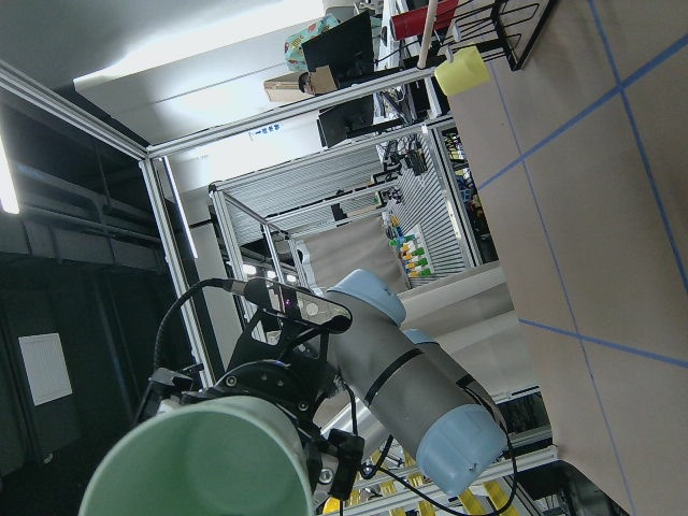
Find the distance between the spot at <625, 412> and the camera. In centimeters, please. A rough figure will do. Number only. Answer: 95
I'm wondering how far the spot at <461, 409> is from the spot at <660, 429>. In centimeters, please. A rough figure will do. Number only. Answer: 62
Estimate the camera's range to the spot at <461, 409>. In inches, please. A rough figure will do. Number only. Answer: 17
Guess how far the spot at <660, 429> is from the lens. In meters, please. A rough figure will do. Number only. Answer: 0.83
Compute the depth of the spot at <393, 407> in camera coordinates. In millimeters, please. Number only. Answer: 437
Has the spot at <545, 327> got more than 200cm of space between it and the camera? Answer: no
